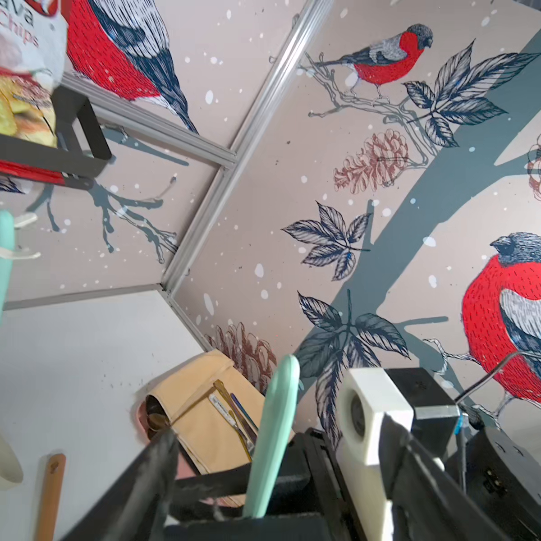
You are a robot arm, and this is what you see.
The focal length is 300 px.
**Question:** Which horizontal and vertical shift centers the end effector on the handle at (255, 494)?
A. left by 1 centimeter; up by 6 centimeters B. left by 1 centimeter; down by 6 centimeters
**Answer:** B. left by 1 centimeter; down by 6 centimeters

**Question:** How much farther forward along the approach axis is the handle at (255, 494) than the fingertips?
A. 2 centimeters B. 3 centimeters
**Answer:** A. 2 centimeters

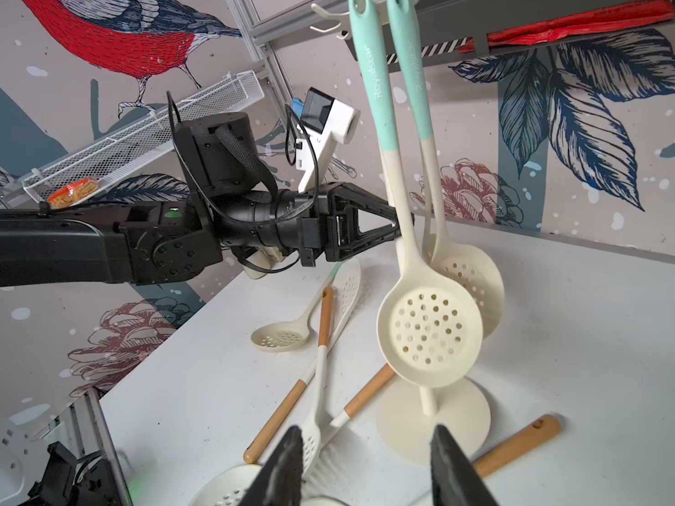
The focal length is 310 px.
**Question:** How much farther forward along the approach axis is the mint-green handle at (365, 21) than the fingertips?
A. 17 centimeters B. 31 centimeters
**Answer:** A. 17 centimeters

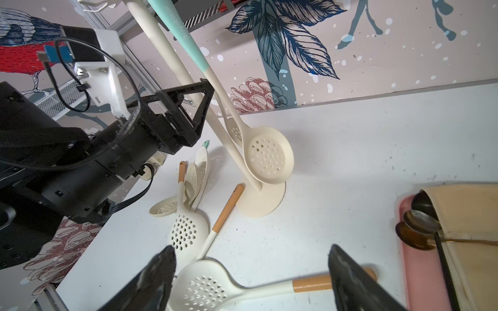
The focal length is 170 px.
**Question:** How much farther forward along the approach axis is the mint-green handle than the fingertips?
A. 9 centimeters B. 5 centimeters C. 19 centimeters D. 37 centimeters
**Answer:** C. 19 centimeters

